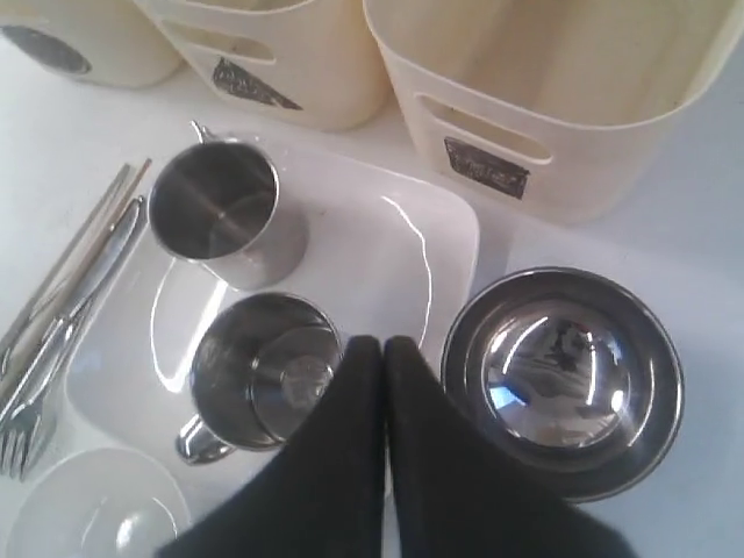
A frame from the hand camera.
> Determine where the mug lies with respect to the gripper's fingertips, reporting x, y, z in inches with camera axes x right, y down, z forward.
(-2.6, 1.7, 9.8)
